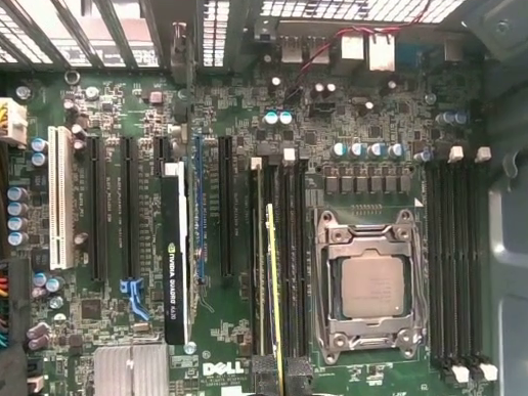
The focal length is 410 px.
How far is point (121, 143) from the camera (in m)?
0.250
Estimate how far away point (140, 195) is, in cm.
26.1
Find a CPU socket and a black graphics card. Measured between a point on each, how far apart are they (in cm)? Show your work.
CPU socket: at (372, 280), depth ≈ 27.0 cm
Black graphics card: at (173, 265), depth ≈ 19.4 cm
Difference across the image ≈ 11.9 cm
Depth difference = 27.0 - 19.4 = 7.6 cm
Total distance = √(difference across the image² + depth difference²) = √(11.9² + 7.6²) = 14.1 cm
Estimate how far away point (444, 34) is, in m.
0.256
